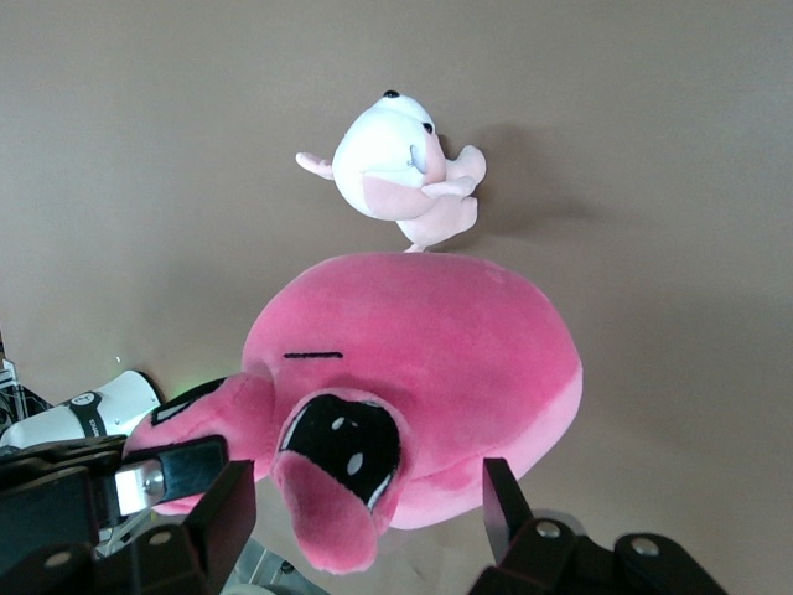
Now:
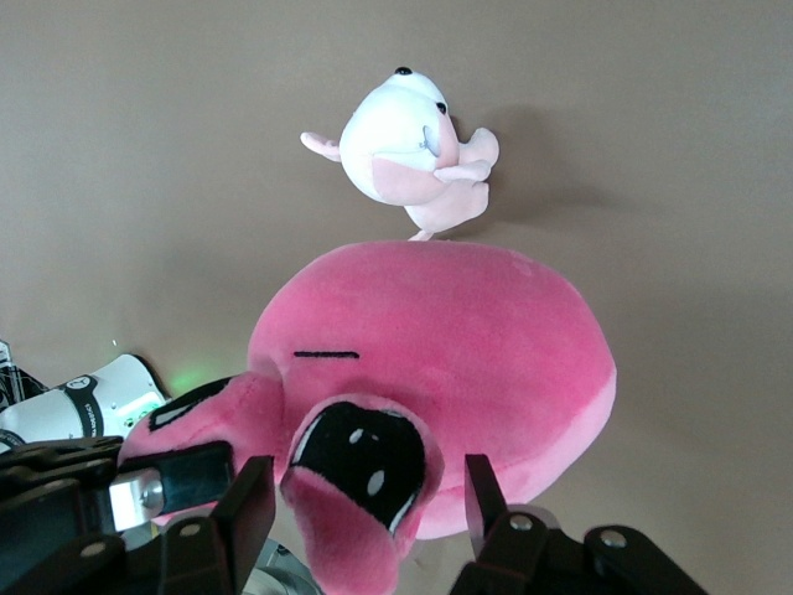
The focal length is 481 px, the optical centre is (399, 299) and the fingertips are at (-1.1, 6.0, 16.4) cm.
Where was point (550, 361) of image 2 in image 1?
[518, 359]
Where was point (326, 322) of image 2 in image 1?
[313, 326]
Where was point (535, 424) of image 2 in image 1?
[503, 416]
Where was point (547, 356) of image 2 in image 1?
[514, 354]
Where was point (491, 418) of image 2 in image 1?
[462, 410]
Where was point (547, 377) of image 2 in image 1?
[514, 373]
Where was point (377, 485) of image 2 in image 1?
[356, 466]
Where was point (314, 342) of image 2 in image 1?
[302, 344]
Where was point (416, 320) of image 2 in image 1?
[395, 322]
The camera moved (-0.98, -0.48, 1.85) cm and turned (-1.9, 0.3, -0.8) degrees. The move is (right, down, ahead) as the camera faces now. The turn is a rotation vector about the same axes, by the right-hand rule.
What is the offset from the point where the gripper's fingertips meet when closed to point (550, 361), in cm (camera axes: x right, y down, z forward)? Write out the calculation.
Match in image 1: (518, 359)
Lens distortion: small
Corrected for the turn = (518, 359) rotated by (1.9, -0.3, 0.8) degrees = (514, 344)
Disparity in x = 514 - 550 = -36 px
Pixels from centre = 514 - 399 = 115 px
Depth = (focal length * move right - pixels from centre * move ahead) / disparity = (481 * (-0.98) - 115 * 1.85) / (-36) = (-471.38 - 212.75) / (-36) = -684.13 / (-36) = 19.0 cm
Right of the camera = (x - centre x) * depth / focal length = (550 - 399) * 19.0 / 481 = 6.0 cm
Down from the camera = (y - centre y) * depth / focal length = (361 - 299) * 19.0 / 481 = 2.4 cm
Offset = (right, down, depth) - fingertips = (6.0, 2.4, 19.0) - (-1.1, 6.0, 16.4) = (7.1, -3.6, 2.6) cm
Would the fingertips close on that exact spot? no
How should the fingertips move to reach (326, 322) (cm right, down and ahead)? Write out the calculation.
Match in image 1: (313, 326)
Lens distortion: small
Corrected for the turn = (313, 326) rotated by (1.9, -0.3, 0.8) degrees = (310, 309)
Disparity in x = 310 - 326 = -16 px
Pixels from centre = 310 - 399 = -89 px
Depth = (focal length * move right - pixels from centre * move ahead) / disparity = (481 * (-0.98) - (-89) * 1.85) / (-16) = (-471.38 - (-164.65)) / (-16) = -306.73 / (-16) = 19.2 cm
Right of the camera = (x - centre x) * depth / focal length = (326 - 399) * 19.2 / 481 = -2.9 cm
Down from the camera = (y - centre y) * depth / focal length = (322 - 299) * 19.2 / 481 = 0.9 cm
Offset = (right, down, depth) - fingertips = (-2.9, 0.9, 19.2) - (-1.1, 6.0, 16.4) = (-1.8, -5.1, 2.8) cm
Would the fingertips close on that exact spot? no
